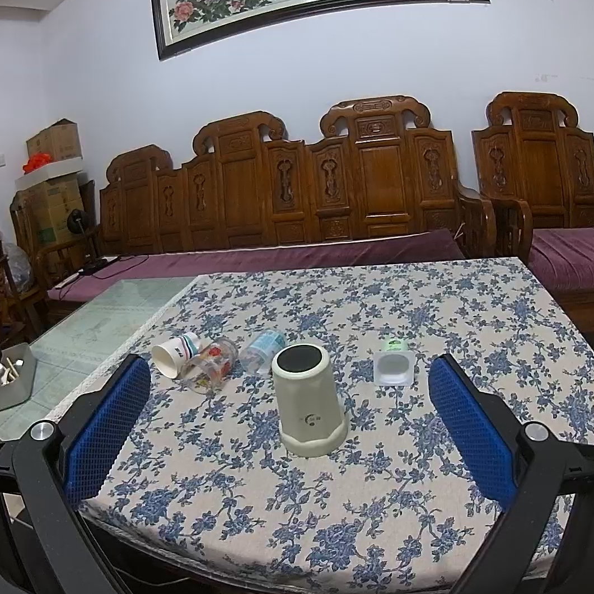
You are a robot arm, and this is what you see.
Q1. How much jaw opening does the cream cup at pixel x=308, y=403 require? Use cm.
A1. 7.5 cm

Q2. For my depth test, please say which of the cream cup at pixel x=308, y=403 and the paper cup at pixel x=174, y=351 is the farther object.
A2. the paper cup

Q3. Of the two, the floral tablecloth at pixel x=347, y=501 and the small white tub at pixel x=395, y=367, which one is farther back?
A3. the small white tub

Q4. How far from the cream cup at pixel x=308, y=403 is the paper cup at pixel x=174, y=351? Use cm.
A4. 32.6 cm

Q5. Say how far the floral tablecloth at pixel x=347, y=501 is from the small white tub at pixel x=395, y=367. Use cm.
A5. 22.8 cm

